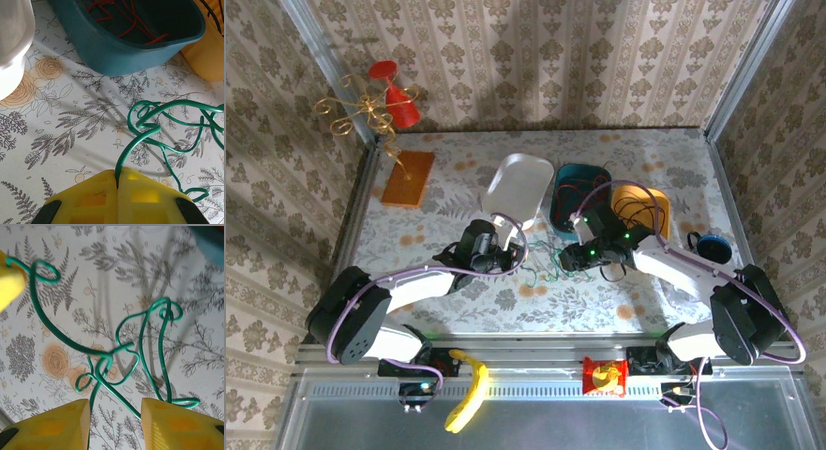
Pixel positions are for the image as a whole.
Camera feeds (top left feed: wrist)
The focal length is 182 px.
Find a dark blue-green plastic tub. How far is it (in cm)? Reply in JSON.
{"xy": [117, 51], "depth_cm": 15.9}
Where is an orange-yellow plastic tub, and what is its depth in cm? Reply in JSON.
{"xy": [215, 56], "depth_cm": 23.5}
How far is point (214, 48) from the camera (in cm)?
22.9
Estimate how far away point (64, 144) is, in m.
0.164
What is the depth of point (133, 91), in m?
0.220
